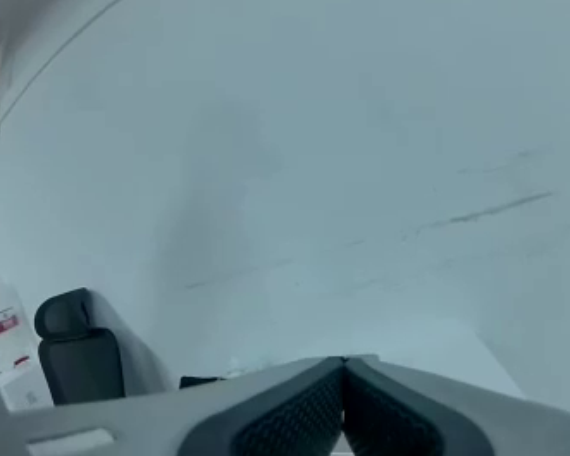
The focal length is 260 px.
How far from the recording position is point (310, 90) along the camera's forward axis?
605mm

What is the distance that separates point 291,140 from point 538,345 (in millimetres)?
888

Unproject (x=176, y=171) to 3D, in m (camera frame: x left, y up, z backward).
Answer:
(0.309, 0.158, -0.732)

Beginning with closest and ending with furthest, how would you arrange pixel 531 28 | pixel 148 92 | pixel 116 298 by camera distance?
1. pixel 531 28
2. pixel 148 92
3. pixel 116 298

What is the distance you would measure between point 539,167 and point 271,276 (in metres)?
0.76

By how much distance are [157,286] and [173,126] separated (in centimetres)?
47.4

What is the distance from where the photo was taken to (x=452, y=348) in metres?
0.53

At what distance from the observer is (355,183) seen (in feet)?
1.95

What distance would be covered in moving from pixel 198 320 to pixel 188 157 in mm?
466

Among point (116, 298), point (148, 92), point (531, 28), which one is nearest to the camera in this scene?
point (531, 28)

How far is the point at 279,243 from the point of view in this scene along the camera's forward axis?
66.1 centimetres

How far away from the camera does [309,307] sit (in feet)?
2.14

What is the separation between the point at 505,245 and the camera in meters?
0.49

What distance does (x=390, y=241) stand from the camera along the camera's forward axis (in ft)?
1.91

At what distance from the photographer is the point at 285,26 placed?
0.61m

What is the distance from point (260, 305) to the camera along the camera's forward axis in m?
0.69

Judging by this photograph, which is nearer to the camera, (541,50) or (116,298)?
(541,50)

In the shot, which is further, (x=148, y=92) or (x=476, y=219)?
(x=148, y=92)

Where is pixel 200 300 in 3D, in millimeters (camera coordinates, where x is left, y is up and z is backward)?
(247, -205, -747)

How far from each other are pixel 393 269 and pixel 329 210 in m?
0.21

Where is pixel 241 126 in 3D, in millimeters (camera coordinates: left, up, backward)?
(117, 262, -665)

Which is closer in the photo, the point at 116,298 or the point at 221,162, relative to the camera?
the point at 221,162

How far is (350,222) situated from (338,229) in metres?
0.03
